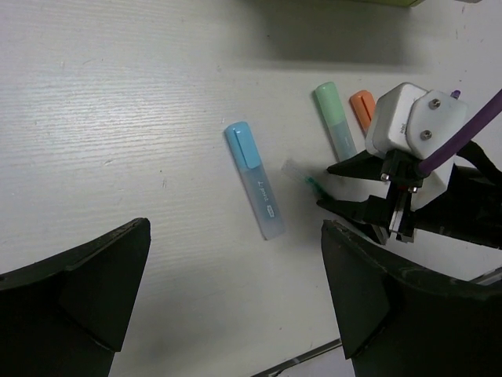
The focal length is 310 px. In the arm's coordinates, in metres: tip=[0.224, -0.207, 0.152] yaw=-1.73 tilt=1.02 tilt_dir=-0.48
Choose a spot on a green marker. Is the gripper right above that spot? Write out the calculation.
Green marker: pixel (326, 93)
Going straight down, the gripper lands at: (168, 218)
Offset right in the image ≈ 0.160 m
Offset up in the image ≈ 0.132 m
Image right, in the arm's axes = (cos(yaw), sin(yaw)) = (cos(-1.73), sin(-1.73)) = (-0.159, -0.987)
Image up, in the arm's axes = (-sin(yaw), cos(yaw)) = (0.987, -0.159)
Move = offset right · image right + offset up · image up = 0.160 · (-0.159, -0.987) + 0.132 · (0.987, -0.159) = (0.105, -0.179) m
New position = tip + move = (0.224, -0.207) + (0.105, -0.179) = (0.329, -0.386) m
Distance to move = √(0.105² + (-0.179)²) = 0.208 m
Lined up (within 0.02 m)? 0.208 ≥ 0.02, so no
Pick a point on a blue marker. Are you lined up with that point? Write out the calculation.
Blue marker: pixel (239, 137)
Going straight down, the gripper lands at: (168, 218)
Offset right in the image ≈ 0.060 m
Offset up in the image ≈ 0.075 m
Image right, in the arm's axes = (cos(yaw), sin(yaw)) = (cos(-1.73), sin(-1.73)) = (-0.159, -0.987)
Image up, in the arm's axes = (-sin(yaw), cos(yaw)) = (0.987, -0.159)
Move = offset right · image right + offset up · image up = 0.060 · (-0.159, -0.987) + 0.075 · (0.987, -0.159) = (0.064, -0.071) m
New position = tip + move = (0.224, -0.207) + (0.064, -0.071) = (0.288, -0.278) m
Distance to move = √(0.064² + (-0.071)²) = 0.096 m
Lined up (within 0.02 m)? 0.096 ≥ 0.02, so no
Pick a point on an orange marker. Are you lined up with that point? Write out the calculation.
Orange marker: pixel (361, 101)
Going straight down, the gripper lands at: (168, 218)
Offset right in the image ≈ 0.215 m
Offset up in the image ≈ 0.134 m
Image right, in the arm's axes = (cos(yaw), sin(yaw)) = (cos(-1.73), sin(-1.73)) = (-0.159, -0.987)
Image up, in the arm's axes = (-sin(yaw), cos(yaw)) = (0.987, -0.159)
Move = offset right · image right + offset up · image up = 0.215 · (-0.159, -0.987) + 0.134 · (0.987, -0.159) = (0.098, -0.234) m
New position = tip + move = (0.224, -0.207) + (0.098, -0.234) = (0.322, -0.441) m
Distance to move = √(0.098² + (-0.234)²) = 0.254 m
Lined up (within 0.02 m)? 0.254 ≥ 0.02, so no
